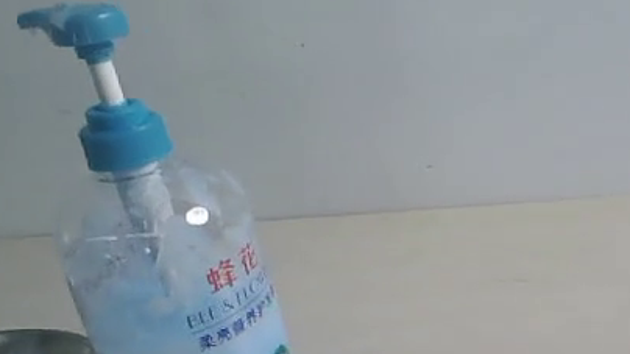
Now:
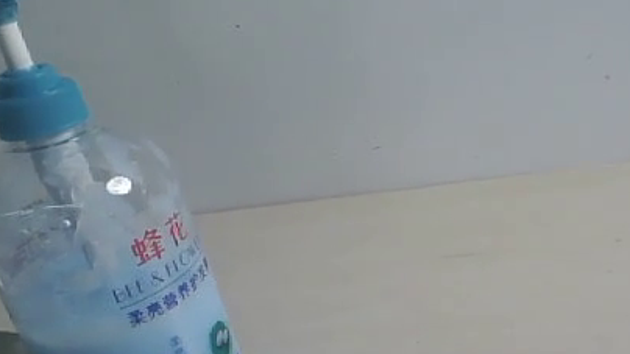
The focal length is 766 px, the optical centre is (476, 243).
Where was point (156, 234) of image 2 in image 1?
[230, 264]
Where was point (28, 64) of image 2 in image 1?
[120, 100]
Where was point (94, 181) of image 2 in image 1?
[175, 213]
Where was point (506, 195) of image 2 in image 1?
[555, 220]
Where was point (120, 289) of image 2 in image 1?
[194, 315]
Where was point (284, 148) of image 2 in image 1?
[340, 163]
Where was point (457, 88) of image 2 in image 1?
[512, 112]
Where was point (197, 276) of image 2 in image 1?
[264, 303]
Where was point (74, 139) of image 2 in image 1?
[157, 171]
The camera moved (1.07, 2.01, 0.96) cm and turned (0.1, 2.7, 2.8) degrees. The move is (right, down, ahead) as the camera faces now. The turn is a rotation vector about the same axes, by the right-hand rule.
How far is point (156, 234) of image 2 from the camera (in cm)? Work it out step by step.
Same point in image 1: (230, 264)
Lens distortion: small
Corrected for the turn = (230, 264) rotated by (-0.1, -2.7, -2.8) degrees = (191, 279)
Parallax in y = 279 - 234 = 45 px
Pixels from centre = 279 - 243 = 36 px
Depth = (focal length * move down - pixels from centre * move ahead) / parallax = (766 * 2.01 - 36 * 0.96) / 45 = (1539.66 - 34.56) / 45 = 1505.1 / 45 = 33.4 cm
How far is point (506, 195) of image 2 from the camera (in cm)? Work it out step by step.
Same point in image 1: (555, 220)
Lens distortion: small
Corrected for the turn = (555, 220) rotated by (-0.1, -2.7, -2.8) degrees = (518, 218)
Parallax in y = 218 - 195 = 23 px
Pixels from centre = 218 - 243 = -25 px
Depth = (focal length * move down - pixels from centre * move ahead) / parallax = (766 * 2.01 - (-25) * 0.96) / 23 = (1539.66 - (-24)) / 23 = 1563.66 / 23 = 68.0 cm
